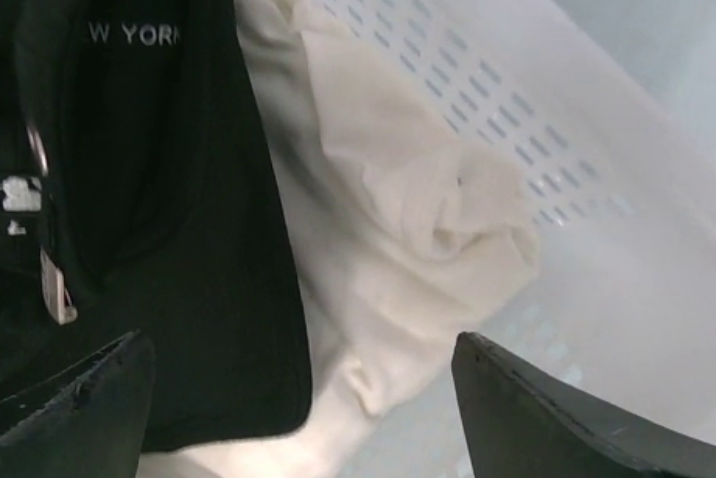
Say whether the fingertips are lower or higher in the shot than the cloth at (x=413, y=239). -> Lower.
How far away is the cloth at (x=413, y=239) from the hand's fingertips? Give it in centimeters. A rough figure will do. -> 5 centimeters.
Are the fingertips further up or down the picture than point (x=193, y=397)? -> Up.
